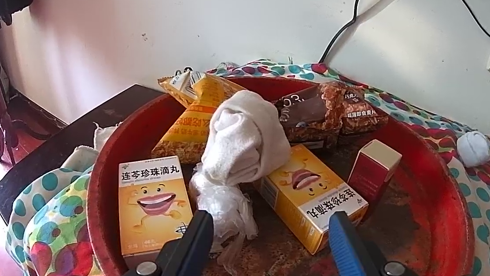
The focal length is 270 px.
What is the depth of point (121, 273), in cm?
11.9
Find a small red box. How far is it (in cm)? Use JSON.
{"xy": [376, 164], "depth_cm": 18.9}
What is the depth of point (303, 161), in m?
0.227
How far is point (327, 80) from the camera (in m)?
0.444
